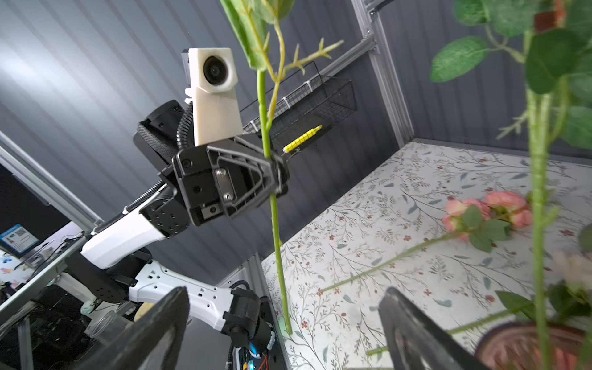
What distance is the surface at (510, 283) from the camera at, in millimetres? No need to be exact.
349 mm

I'd like the distance from the camera to the surface at (402, 329). Use millimetres. No need to be exact.
82 mm

Who is nearer to the camera, the surface at (452, 194) or the surface at (428, 135)?
the surface at (452, 194)

Relative to the camera, is the surface at (236, 326) nearer than the surface at (48, 221)?
yes

